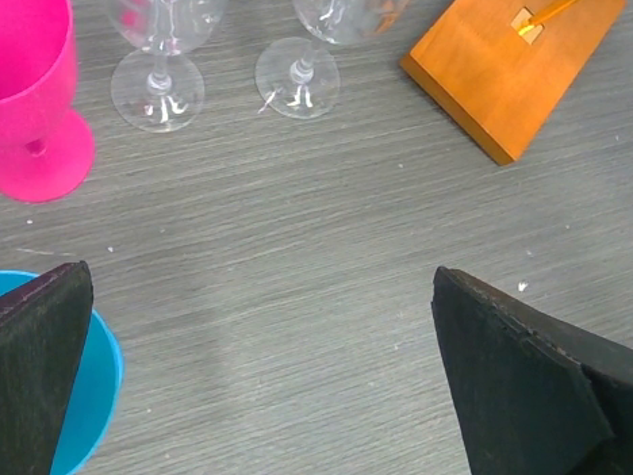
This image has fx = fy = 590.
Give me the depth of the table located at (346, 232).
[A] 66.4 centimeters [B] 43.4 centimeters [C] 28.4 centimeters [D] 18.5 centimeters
B
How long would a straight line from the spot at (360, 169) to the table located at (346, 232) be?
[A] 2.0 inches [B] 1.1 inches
A
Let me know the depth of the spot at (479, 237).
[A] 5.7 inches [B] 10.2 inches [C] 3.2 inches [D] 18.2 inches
D
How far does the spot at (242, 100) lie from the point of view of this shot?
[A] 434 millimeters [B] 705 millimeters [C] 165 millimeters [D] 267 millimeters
A
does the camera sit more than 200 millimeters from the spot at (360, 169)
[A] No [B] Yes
B
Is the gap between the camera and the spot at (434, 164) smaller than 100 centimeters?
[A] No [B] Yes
B
